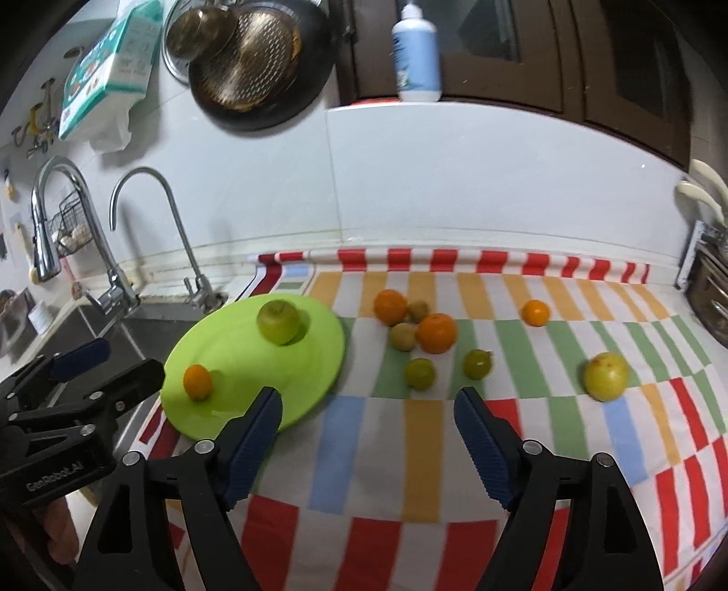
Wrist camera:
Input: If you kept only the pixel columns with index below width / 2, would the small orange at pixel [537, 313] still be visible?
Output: No.
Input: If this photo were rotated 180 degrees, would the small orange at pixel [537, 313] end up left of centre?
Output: Yes.
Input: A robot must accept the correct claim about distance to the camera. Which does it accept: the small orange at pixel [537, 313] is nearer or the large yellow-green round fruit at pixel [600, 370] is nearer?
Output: The large yellow-green round fruit is nearer.
